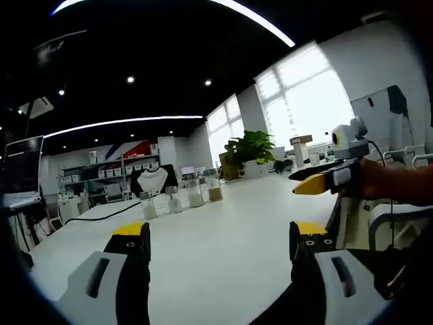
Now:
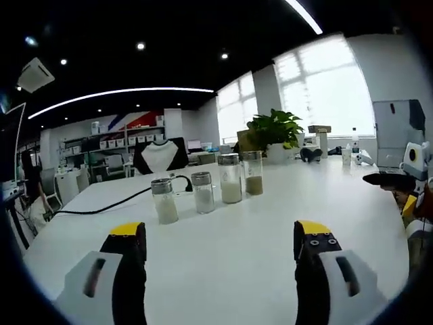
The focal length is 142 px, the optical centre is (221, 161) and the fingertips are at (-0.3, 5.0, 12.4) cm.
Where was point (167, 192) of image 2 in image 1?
[149, 198]
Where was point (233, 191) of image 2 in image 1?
[196, 198]
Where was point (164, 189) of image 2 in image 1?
[147, 196]
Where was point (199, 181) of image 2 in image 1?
[170, 191]
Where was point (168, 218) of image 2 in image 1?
[150, 216]
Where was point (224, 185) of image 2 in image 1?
[190, 195]
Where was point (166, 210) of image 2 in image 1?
[149, 212]
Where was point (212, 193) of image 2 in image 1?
[179, 200]
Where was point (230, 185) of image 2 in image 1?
[194, 194]
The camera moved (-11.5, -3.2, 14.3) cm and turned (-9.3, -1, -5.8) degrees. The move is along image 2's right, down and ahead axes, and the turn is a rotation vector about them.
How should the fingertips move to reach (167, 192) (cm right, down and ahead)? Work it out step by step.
Same point in image 1: (149, 198)
Lens distortion: too large to triangulate
Depth by eye ≈ 25.8 cm
Right of the camera ≈ -10.5 cm
Down from the camera ≈ 5.9 cm
Offset = (right, down, depth) − fingertips = (-10.5, 5.9, 25.8) − (-0.3, 5.0, 12.4) = (-10.2, 0.9, 13.4) cm
Between the fingers? no
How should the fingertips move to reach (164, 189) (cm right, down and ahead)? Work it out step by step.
Same point in image 1: (147, 196)
Lens distortion: too large to triangulate
Depth by eye ≈ 25.6 cm
Right of the camera ≈ -10.9 cm
Down from the camera ≈ 5.3 cm
Offset = (right, down, depth) − fingertips = (-10.9, 5.3, 25.6) − (-0.3, 5.0, 12.4) = (-10.6, 0.3, 13.2) cm
Between the fingers? no
